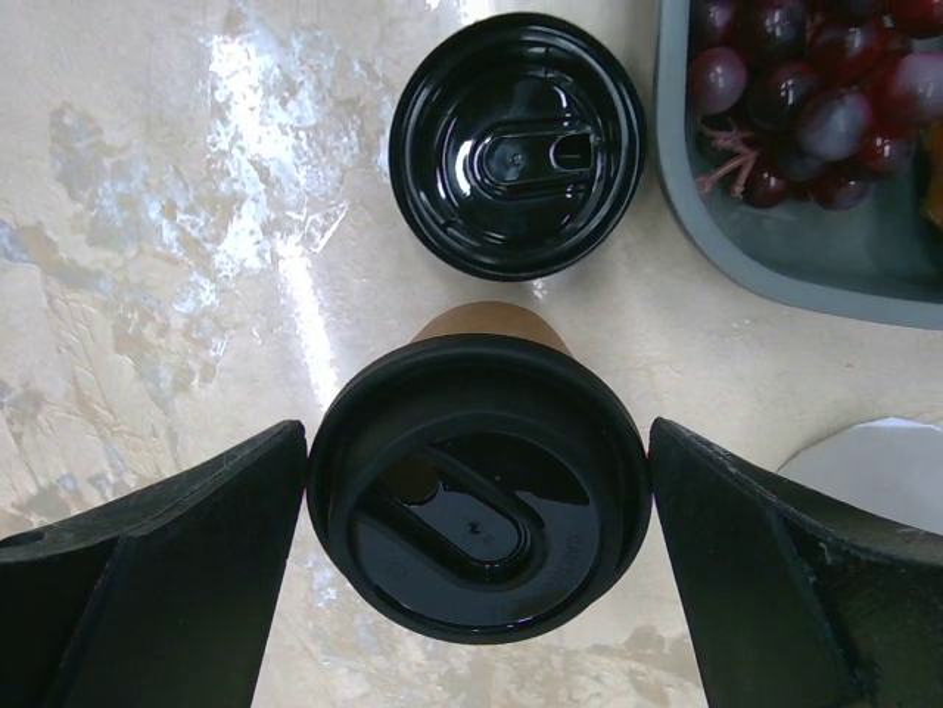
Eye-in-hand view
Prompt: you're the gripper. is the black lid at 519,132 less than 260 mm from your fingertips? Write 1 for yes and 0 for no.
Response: 1

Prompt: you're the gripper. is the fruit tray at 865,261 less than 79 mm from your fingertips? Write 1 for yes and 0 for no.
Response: 0

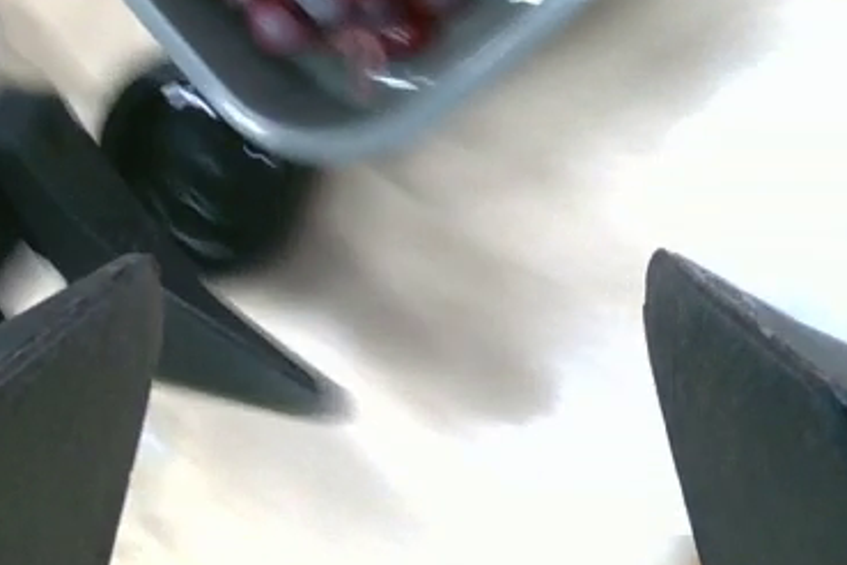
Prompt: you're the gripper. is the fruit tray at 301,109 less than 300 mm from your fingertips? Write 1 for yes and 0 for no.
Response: 1

